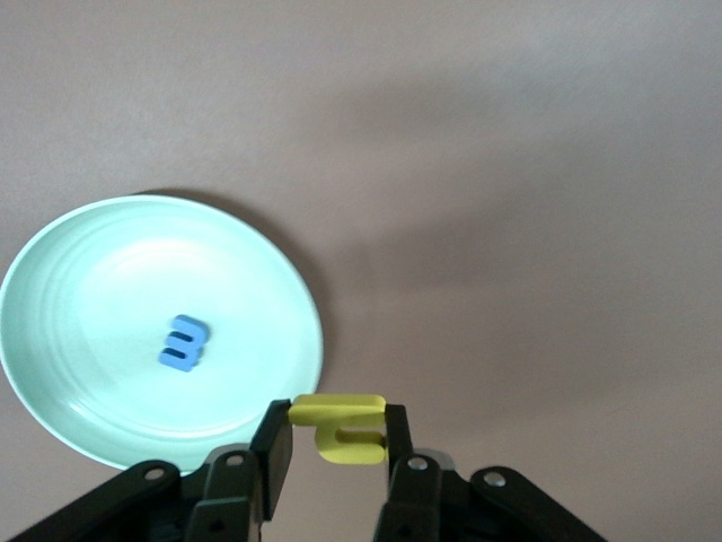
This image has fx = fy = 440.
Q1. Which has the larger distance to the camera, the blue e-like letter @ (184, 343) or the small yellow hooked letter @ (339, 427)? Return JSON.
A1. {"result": "blue e-like letter"}

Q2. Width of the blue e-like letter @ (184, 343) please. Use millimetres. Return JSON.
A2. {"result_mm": 24}

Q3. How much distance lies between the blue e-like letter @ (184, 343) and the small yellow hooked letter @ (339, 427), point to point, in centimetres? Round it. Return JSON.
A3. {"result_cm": 18}

